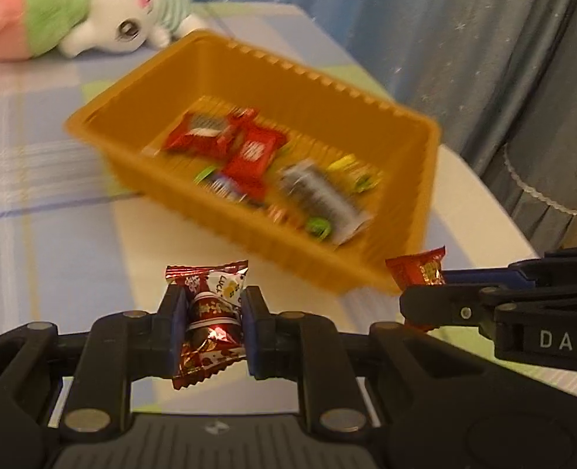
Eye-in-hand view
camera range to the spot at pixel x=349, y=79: 0.554 metres.
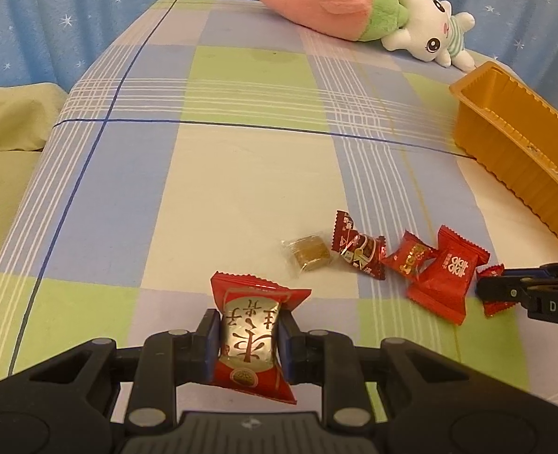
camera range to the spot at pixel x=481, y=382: 0.066 metres.
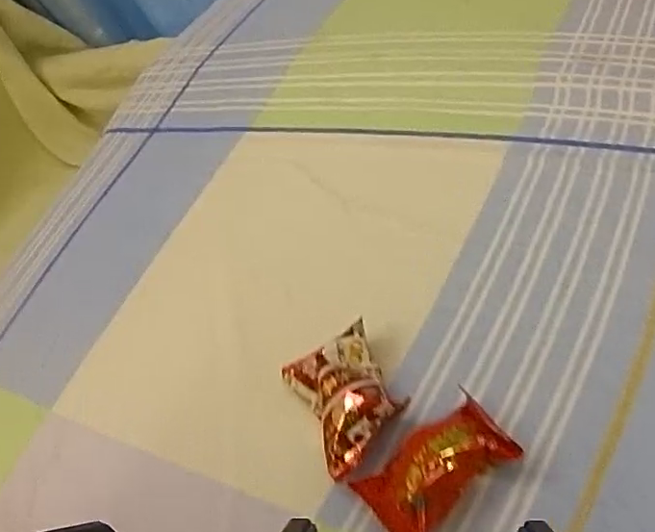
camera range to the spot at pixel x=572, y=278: 0.235 metres.
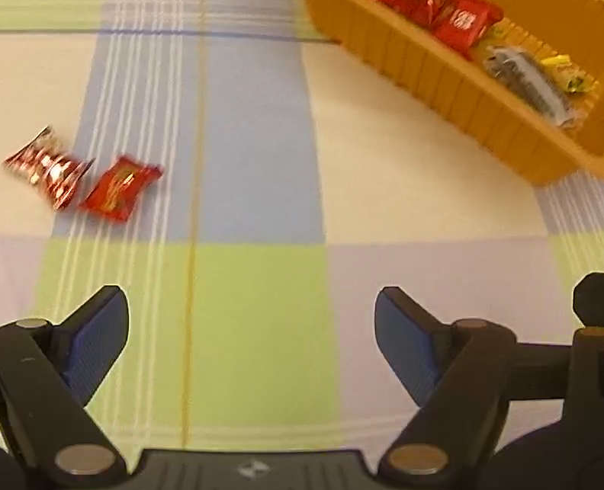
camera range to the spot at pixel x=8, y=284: 0.262 metres.
